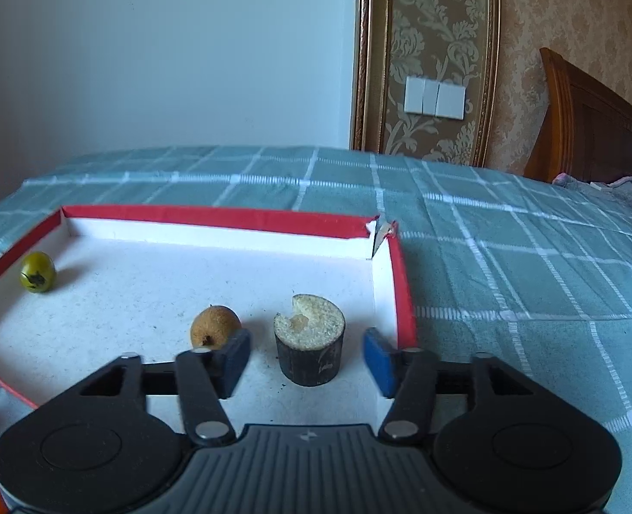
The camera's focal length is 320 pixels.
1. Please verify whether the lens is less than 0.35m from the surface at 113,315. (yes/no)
yes
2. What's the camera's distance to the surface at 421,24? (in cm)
58.7
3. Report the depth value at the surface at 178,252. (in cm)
24.9
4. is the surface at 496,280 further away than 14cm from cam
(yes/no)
yes
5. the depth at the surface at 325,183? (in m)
0.391
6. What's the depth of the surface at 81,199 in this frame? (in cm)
35.6
